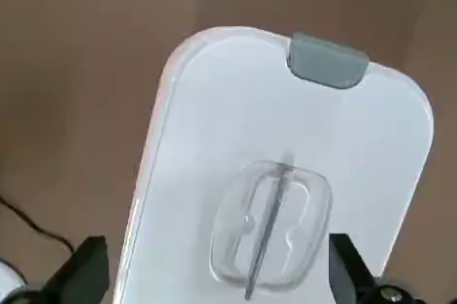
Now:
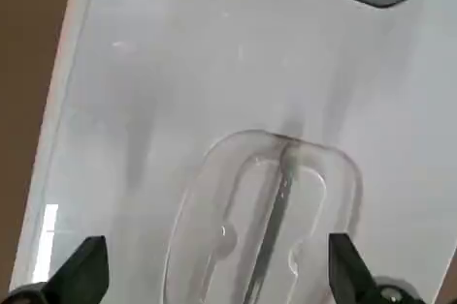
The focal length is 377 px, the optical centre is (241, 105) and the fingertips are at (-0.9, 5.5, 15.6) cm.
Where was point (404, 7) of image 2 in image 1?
[355, 88]
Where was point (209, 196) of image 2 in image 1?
[238, 198]
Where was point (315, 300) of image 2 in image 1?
[304, 264]
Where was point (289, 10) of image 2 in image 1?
[285, 92]
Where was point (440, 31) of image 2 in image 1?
[379, 101]
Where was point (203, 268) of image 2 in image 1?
[234, 241]
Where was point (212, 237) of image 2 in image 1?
[239, 223]
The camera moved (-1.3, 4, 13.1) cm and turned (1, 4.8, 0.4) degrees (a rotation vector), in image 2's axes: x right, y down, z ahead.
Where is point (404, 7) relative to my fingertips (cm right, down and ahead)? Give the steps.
In image 1: (355, 88)
Lens distortion: small
Without the rotation = (355, 88) rotated by (-1, -4.8, -0.4) degrees = (321, 94)
Disparity in y = 94 - 7 = 87 px
Pixels from centre = 94 - 105 = -11 px
Depth = (focal length * move down - pixels from centre * move ahead) / disparity = (377 * 4 - (-11) * 13.1) / 87 = (1508 - (-144.1)) / 87 = 1652.1 / 87 = 19.0 cm
Right of the camera = (x - centre x) * depth / focal length = (404 - 241) * 19.0 / 377 = 8.2 cm
Down from the camera = (y - centre y) * depth / focal length = (7 - 105) * 19.0 / 377 = -4.9 cm
From the fingertips = (right, down, depth) - fingertips = (8.2, -4.9, 19.0) - (-0.9, 5.5, 15.6) = (9.1, -10.4, 3.4) cm
Between the fingers? no
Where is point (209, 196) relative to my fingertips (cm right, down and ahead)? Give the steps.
In image 1: (238, 198)
Lens distortion: small
Without the rotation = (238, 198) rotated by (-1, -4.8, -0.4) degrees = (207, 206)
Disparity in y = 206 - 196 = 10 px
Pixels from centre = 206 - 105 = 101 px
Depth = (focal length * move down - pixels from centre * move ahead) / disparity = (377 * 4 - 101 * 13.1) / 10 = (1508 - 1323.1) / 10 = 184.9 / 10 = 18.5 cm
Right of the camera = (x - centre x) * depth / focal length = (209 - 241) * 18.5 / 377 = -1.6 cm
Down from the camera = (y - centre y) * depth / focal length = (196 - 105) * 18.5 / 377 = 4.5 cm
From the fingertips = (right, down, depth) - fingertips = (-1.6, 4.5, 18.5) - (-0.9, 5.5, 15.6) = (-0.7, -1.0, 2.9) cm
Between the fingers? no
